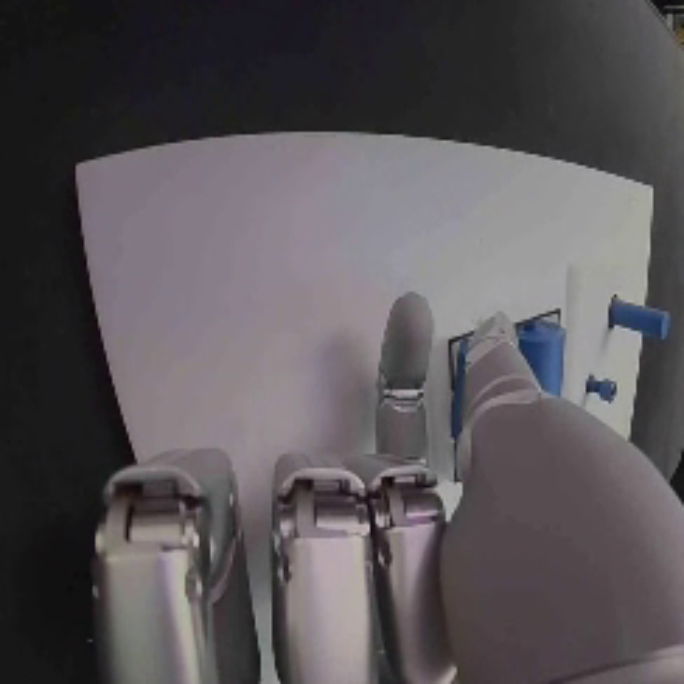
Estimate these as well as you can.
Between point [180, 419] and point [651, 413], the one that comes first in depth is point [180, 419].
The distance between the lens and point [217, 438] is 12.0 cm.
Of point [674, 253] and point [262, 329], the lower depth value goes to point [262, 329].
How much farther point [553, 217] is than point [245, 318] from the camera: 6.8 cm.
Going straight from point [262, 329] to point [180, 419] covers 3.4 cm.
